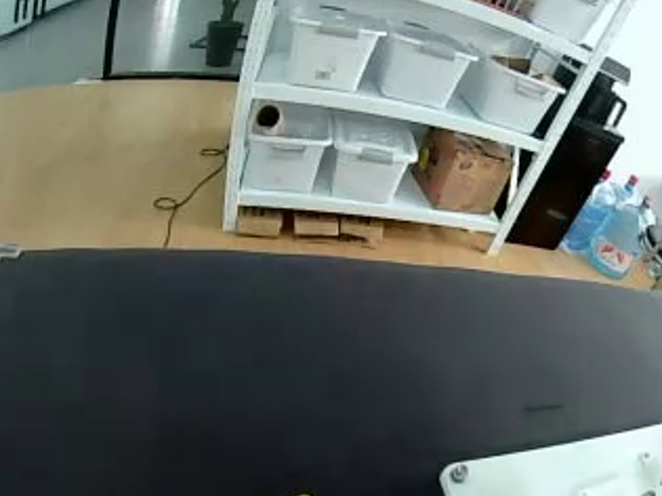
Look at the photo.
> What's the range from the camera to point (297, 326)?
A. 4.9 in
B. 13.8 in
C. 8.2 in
B. 13.8 in
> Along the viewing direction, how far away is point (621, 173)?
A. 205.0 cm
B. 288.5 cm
A. 205.0 cm
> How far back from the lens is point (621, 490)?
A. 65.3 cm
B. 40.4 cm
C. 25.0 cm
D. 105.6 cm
C. 25.0 cm
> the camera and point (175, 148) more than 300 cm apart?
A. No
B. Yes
A. No
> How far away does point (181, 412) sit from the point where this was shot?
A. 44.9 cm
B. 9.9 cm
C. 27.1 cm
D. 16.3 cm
C. 27.1 cm
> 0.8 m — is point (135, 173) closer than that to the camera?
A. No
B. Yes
A. No
